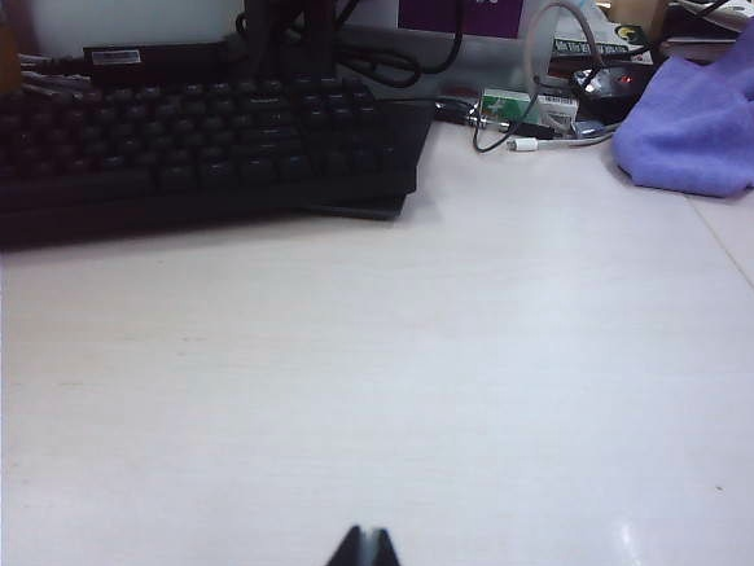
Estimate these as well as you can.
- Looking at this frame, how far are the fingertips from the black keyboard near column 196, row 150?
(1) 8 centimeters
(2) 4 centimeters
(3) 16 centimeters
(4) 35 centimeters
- 4
